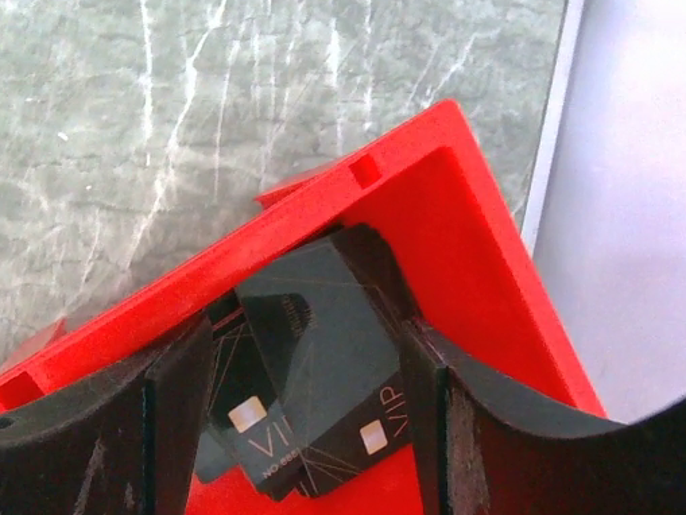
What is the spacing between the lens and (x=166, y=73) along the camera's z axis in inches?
7.30

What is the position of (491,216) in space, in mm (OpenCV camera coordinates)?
(39, -11, 140)

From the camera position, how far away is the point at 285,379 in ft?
0.584

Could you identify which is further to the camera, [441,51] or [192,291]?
[441,51]

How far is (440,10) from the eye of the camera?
0.774ft

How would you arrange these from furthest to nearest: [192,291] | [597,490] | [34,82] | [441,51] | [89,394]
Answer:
[441,51] > [34,82] > [192,291] > [89,394] > [597,490]

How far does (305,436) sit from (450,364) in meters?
0.095

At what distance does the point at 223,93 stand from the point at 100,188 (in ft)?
0.183

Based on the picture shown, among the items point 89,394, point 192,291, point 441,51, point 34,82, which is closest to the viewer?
point 89,394

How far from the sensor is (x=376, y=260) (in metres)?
0.190

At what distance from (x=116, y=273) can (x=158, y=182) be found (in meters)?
0.035

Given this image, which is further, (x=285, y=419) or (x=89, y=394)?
(x=285, y=419)

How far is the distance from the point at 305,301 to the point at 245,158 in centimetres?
6.0

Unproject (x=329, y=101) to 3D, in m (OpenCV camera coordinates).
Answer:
(-0.006, -0.062, 0.213)

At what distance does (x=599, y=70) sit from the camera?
0.960ft

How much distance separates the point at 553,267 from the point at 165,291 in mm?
211

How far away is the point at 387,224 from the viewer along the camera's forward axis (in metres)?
0.185

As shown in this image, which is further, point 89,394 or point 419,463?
point 419,463

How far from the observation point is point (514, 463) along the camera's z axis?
0.063 m

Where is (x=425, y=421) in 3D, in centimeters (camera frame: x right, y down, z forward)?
(1.8, 3.5, 11.4)

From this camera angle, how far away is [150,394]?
0.098 m

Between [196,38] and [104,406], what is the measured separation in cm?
14.9

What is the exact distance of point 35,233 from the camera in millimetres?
168
